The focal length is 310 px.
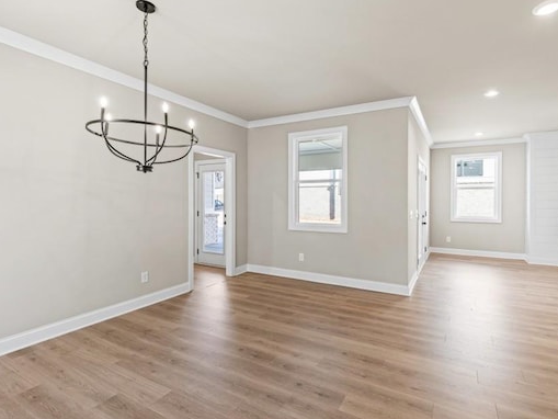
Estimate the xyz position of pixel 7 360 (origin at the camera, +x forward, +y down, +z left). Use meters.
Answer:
(2.72, 1.25, 2.24)

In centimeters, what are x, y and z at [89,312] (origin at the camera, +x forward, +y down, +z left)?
(342, 108, 200)

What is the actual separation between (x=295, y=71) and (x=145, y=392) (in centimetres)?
329

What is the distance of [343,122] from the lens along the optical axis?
15.7ft

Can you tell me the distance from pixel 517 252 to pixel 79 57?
8687mm

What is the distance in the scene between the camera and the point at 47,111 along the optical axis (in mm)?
3083

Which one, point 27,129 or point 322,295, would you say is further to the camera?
point 322,295

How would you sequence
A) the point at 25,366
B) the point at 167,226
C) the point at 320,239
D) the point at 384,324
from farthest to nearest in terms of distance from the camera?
1. the point at 320,239
2. the point at 167,226
3. the point at 384,324
4. the point at 25,366

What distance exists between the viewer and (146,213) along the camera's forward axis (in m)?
3.98

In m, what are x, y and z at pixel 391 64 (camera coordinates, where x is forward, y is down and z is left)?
(3.23, -1.54, -1.20)

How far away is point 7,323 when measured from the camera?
9.34 ft

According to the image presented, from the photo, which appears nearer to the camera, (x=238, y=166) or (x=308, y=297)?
(x=308, y=297)

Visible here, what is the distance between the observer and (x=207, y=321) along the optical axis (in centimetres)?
349

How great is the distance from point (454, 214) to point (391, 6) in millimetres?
6521

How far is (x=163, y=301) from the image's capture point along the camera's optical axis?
4178 mm

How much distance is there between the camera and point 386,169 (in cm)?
445

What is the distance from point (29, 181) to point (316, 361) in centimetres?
302

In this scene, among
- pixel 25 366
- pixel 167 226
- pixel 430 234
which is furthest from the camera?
pixel 430 234

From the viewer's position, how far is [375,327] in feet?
10.7

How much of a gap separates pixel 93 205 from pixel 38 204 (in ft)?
1.62

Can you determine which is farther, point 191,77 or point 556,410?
point 191,77

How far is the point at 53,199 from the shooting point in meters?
3.13

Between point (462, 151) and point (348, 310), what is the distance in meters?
5.76
